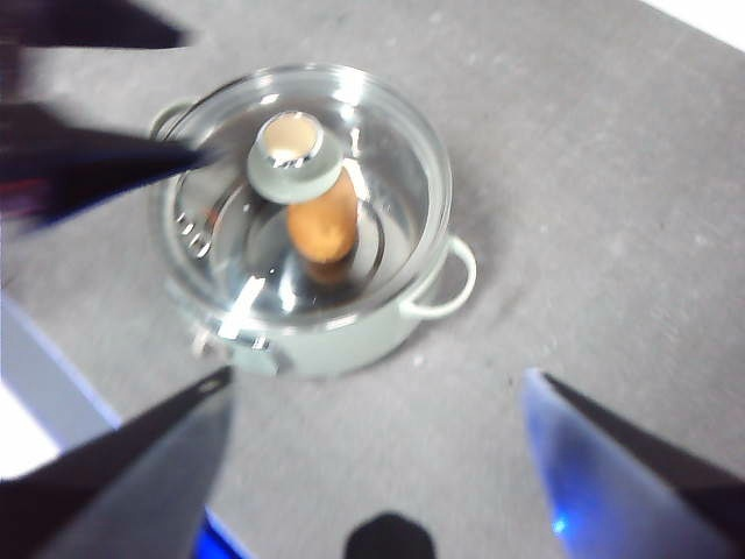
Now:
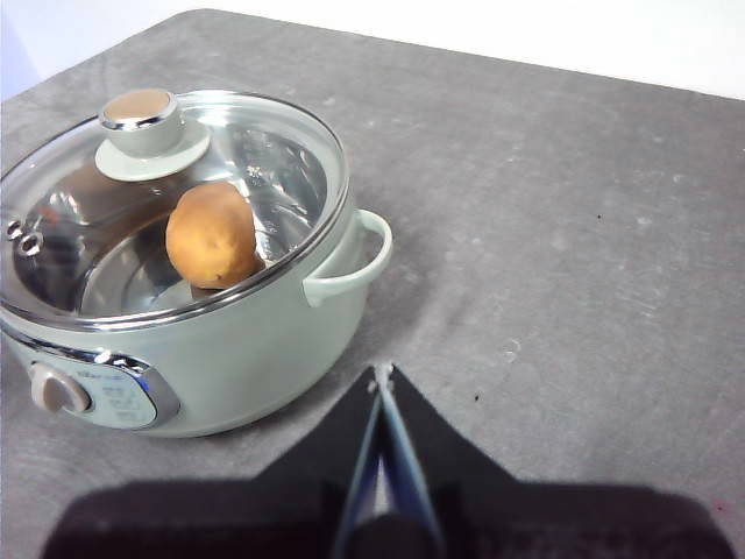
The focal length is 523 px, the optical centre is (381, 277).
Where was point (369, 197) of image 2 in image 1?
[456, 156]
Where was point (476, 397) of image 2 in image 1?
[510, 382]
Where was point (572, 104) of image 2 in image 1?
[680, 76]
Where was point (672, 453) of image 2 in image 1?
hidden
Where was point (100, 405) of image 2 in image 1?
[238, 359]
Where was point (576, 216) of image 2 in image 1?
[642, 220]
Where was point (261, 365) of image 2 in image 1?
[356, 348]
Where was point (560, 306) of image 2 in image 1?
[599, 313]
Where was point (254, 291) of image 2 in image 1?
[366, 316]
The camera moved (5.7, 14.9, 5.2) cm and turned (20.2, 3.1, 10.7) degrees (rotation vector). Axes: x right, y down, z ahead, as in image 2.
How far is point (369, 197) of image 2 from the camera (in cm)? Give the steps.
Same point in image 1: (456, 156)
Lens distortion: small
With the camera's turn undone = (456, 156) rotated by (-20.2, -3.1, -10.7) degrees = (420, 333)
Parallax in y = 333 - 197 = 136 px
Pixels from centre = 333 - 277 = 56 px
Depth = (focal length * move down - pixels from centre * move ahead) / parallax = (523 * 14.9 - 56 * 5.2) / 136 = (7792.7 - 291.2) / 136 = 7501.5 / 136 = 55.2 cm
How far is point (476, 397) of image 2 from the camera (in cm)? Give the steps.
Same point in image 1: (510, 382)
Lens distortion: small
With the camera's turn undone = (510, 382) rotated by (-20.2, -3.1, -10.7) degrees = (534, 565)
Parallax in y = 565 - 397 = 168 px
Pixels from centre = 565 - 277 = 288 px
Depth = (focal length * move down - pixels from centre * move ahead) / parallax = (523 * 14.9 - 288 * 5.2) / 168 = (7792.7 - 1497.6) / 168 = 6295.1 / 168 = 37.5 cm
